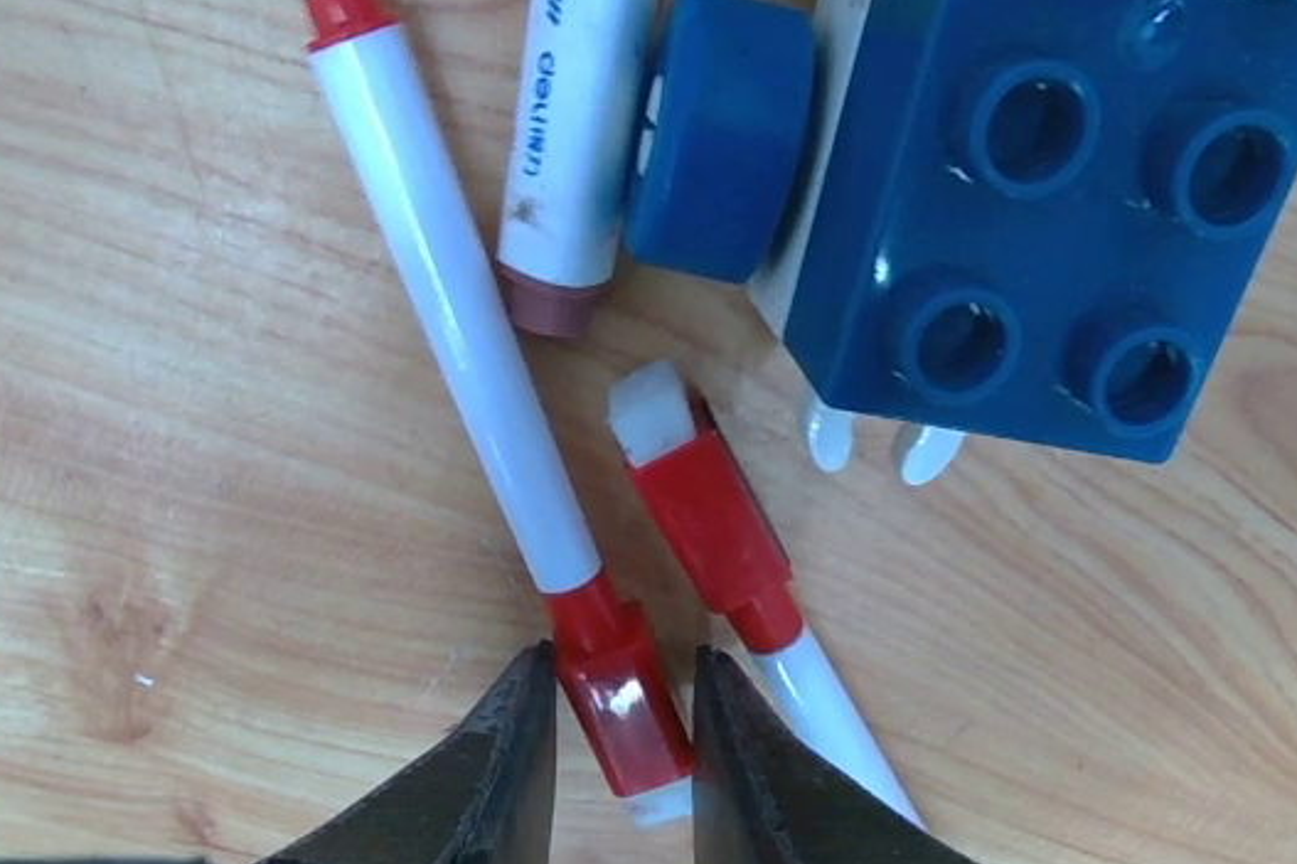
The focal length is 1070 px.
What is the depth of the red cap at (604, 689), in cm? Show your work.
Physical span: about 1.2 cm
Edge pixels: (573, 702), (660, 669)
Apparent span = sqrt((660 - 573)^2 + (702 - 669)^2) = 93 px
Depth = focal length * physical span / apparent span = 1070 * 1.2 / 93 = 13.8 cm
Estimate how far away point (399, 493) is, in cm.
13.8
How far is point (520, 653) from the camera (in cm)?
13.8
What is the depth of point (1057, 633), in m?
0.16
